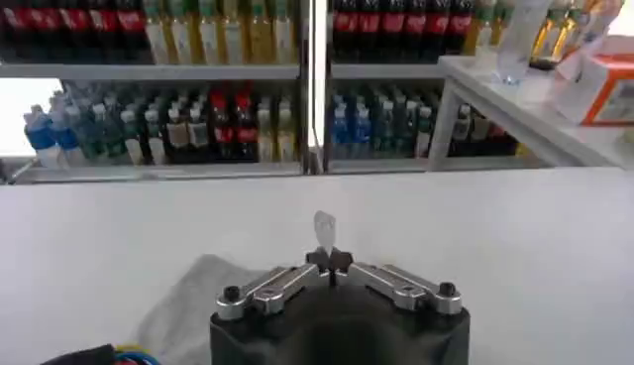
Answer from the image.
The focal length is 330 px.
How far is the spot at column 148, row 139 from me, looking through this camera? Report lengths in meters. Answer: 1.094 meters
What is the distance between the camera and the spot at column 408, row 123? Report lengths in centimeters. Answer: 112.4 centimeters
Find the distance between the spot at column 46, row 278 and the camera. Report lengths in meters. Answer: 0.228 meters
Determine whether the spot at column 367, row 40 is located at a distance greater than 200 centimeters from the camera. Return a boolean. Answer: false
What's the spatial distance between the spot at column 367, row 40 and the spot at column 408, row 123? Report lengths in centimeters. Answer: 30.8 centimeters
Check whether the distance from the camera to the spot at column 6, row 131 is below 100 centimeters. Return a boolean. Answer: false
